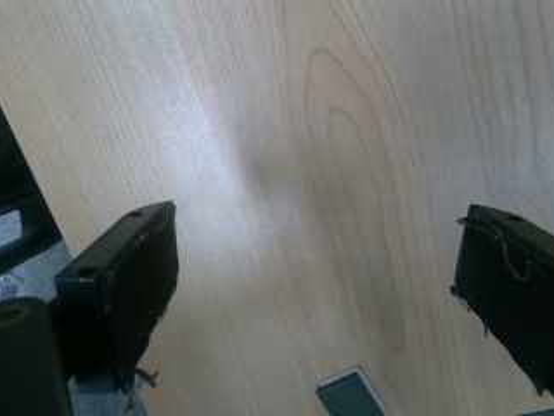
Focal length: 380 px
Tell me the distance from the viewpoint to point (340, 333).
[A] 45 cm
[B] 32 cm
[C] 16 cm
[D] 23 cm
[C] 16 cm
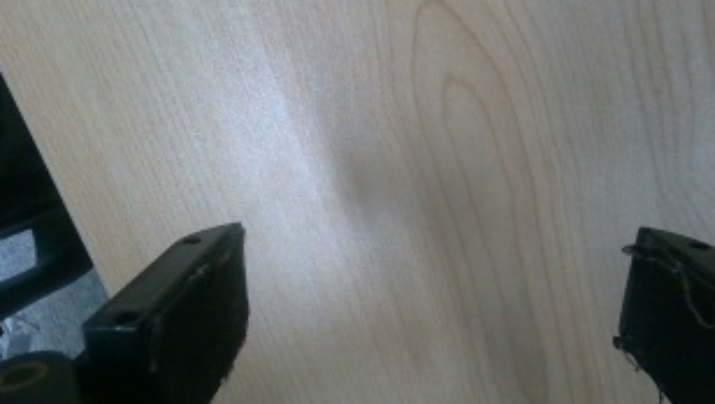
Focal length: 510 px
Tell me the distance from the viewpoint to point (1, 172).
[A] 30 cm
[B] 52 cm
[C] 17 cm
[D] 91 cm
[A] 30 cm
